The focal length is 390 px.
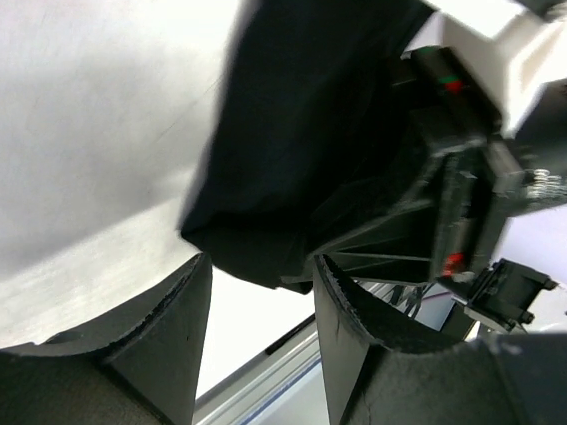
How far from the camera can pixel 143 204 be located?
0.526ft

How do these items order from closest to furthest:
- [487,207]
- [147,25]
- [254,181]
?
1. [147,25]
2. [487,207]
3. [254,181]

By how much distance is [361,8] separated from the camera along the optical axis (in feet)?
0.559

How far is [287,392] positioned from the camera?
1.327 feet

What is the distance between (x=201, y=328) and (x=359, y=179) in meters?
0.104

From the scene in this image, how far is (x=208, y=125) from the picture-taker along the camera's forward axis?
16.4 cm

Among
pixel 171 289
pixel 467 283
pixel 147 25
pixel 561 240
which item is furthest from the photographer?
pixel 561 240

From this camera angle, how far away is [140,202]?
15.8cm

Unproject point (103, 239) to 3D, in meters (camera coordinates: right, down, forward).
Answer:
(-0.072, 0.011, 0.155)

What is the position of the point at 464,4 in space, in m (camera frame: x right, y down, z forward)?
(0.050, -0.058, 0.110)

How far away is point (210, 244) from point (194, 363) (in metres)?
0.080

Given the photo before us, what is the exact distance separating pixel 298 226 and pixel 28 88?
0.437 feet

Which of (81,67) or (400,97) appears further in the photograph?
(400,97)

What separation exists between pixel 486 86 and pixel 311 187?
0.319ft

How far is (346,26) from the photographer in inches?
6.76

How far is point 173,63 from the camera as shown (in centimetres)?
13.9

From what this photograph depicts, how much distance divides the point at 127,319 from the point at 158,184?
0.085 meters

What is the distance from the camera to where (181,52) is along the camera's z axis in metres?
0.139

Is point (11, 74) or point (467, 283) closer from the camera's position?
point (11, 74)

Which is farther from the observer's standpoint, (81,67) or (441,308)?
(441,308)

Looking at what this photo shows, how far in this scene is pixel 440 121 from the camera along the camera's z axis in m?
0.140

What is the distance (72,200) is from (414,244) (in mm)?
151

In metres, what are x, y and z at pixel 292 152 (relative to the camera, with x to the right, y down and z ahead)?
(0.004, -0.030, 0.197)
